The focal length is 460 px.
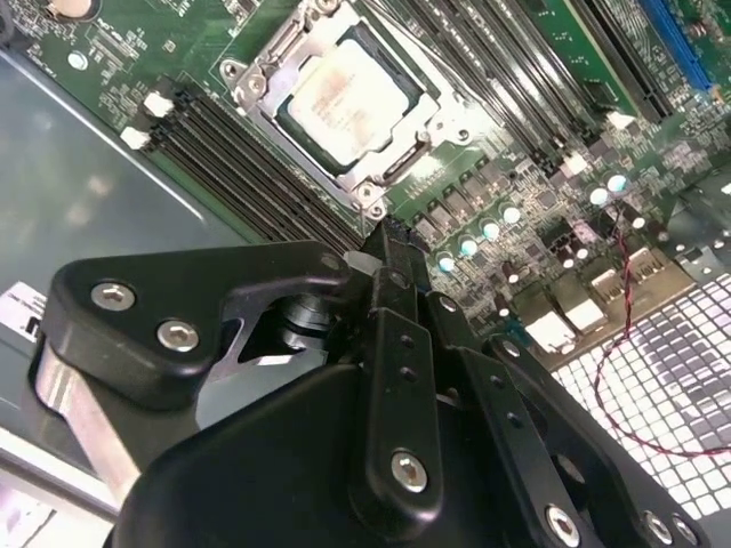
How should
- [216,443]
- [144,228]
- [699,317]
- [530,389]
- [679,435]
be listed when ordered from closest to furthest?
[216,443], [530,389], [679,435], [699,317], [144,228]

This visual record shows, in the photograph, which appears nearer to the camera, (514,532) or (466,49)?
(514,532)

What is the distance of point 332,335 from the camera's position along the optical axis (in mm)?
112

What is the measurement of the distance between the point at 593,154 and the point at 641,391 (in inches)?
4.06

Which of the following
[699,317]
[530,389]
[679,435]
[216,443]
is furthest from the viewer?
[699,317]

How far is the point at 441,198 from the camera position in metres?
0.226

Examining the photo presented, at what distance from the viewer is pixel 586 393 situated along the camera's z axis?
0.210 metres

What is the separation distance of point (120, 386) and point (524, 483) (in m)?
0.062

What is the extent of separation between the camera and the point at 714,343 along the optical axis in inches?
7.15

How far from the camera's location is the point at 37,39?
199mm

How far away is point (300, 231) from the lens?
0.239 meters

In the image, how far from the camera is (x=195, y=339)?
0.070 m

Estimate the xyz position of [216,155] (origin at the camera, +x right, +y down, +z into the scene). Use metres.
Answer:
(-0.072, -0.057, 0.221)

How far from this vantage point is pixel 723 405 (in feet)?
0.540

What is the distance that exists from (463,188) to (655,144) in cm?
8.9

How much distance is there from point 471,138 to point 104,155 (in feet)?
0.570

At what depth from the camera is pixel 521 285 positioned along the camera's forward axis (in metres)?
0.249

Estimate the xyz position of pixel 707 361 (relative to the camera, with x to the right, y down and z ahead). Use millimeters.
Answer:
(138, 36, 179)

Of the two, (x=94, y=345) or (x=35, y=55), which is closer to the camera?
(x=94, y=345)

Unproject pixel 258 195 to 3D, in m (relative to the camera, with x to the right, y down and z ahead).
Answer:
(-0.053, -0.039, 0.230)

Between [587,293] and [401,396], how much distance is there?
0.597 feet

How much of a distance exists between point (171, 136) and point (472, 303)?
17.9 centimetres

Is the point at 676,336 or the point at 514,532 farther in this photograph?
the point at 676,336
